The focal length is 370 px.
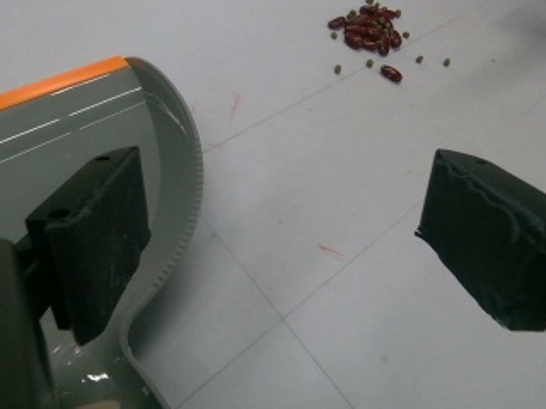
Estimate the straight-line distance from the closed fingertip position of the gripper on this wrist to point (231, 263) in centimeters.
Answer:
7.4

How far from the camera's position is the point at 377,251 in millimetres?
186

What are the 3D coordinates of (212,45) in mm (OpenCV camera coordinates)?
(-39, -103, 237)

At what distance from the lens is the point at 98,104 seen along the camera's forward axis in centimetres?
20.0

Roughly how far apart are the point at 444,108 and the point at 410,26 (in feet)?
0.272

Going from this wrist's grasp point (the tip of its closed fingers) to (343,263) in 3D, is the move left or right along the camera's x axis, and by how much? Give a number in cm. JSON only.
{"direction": "right", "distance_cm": 3.2}

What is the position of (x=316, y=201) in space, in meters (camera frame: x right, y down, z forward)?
(0.022, -0.001, 0.194)

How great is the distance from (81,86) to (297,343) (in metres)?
0.174

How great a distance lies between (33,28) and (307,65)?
0.169 metres

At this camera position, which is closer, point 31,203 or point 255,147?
point 31,203

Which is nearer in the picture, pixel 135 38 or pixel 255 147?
pixel 255 147

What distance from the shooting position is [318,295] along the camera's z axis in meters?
0.170

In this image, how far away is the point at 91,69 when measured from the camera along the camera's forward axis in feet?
0.662

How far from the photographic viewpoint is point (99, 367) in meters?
0.133

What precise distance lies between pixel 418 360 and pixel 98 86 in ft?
0.696

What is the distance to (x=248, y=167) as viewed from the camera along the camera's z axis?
196mm

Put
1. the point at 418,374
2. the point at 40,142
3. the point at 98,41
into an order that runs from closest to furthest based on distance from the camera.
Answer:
1. the point at 418,374
2. the point at 40,142
3. the point at 98,41

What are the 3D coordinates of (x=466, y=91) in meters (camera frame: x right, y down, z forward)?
(0.134, -0.079, 0.259)

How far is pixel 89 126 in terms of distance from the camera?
0.629 feet

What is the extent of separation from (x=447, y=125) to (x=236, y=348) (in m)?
0.189

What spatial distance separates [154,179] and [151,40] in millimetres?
105

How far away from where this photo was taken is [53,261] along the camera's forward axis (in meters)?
0.068

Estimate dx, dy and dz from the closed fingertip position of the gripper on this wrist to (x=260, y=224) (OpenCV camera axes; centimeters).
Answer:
(-0.8, 1.4, 7.4)

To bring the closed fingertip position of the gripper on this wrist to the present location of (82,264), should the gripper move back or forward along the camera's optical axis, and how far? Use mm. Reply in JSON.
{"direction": "back", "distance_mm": 38}

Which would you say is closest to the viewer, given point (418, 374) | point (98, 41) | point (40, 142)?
point (418, 374)

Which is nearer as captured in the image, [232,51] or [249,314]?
[249,314]

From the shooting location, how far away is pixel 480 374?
0.541 feet
